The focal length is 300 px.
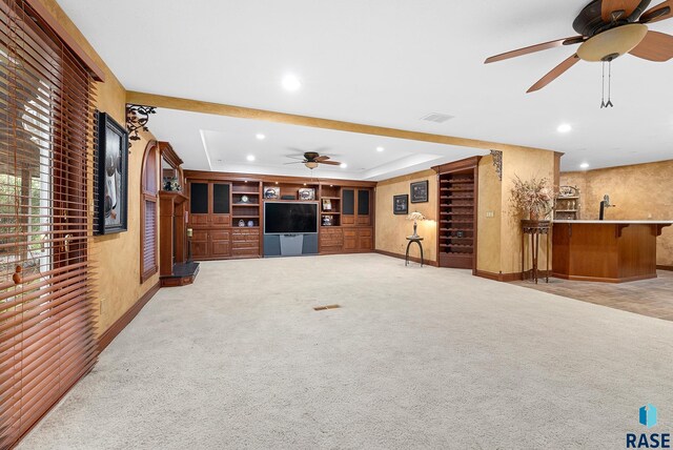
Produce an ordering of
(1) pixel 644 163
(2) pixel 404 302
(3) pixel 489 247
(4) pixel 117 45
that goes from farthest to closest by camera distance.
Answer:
(1) pixel 644 163 → (3) pixel 489 247 → (2) pixel 404 302 → (4) pixel 117 45

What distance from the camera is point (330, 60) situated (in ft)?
8.77

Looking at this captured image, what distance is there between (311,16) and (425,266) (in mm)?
6178

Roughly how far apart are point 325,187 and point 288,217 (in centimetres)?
173

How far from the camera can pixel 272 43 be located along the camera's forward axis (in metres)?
2.42

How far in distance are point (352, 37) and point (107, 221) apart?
8.58 ft

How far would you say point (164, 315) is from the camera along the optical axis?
3.52 metres

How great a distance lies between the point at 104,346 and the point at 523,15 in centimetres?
416

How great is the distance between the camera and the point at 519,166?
5711 millimetres

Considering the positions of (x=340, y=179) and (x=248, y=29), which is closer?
(x=248, y=29)

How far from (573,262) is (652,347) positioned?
3546 millimetres

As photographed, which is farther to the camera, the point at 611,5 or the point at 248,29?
the point at 248,29

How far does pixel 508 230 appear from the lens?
5625 mm

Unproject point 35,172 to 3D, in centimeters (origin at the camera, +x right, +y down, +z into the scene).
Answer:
(-182, -31, 183)

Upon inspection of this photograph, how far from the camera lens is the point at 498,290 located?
15.8 feet

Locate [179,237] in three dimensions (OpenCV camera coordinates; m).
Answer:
(-3.47, 0.27, 6.72)

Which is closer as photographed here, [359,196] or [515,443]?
[515,443]

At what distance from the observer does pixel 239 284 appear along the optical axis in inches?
204

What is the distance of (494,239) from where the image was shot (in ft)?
18.7

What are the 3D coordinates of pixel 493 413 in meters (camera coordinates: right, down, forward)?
(0.91, 1.09, 1.75)

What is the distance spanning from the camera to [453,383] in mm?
2080

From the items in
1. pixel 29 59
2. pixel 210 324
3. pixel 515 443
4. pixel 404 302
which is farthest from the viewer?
pixel 404 302

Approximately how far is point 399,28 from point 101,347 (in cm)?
349
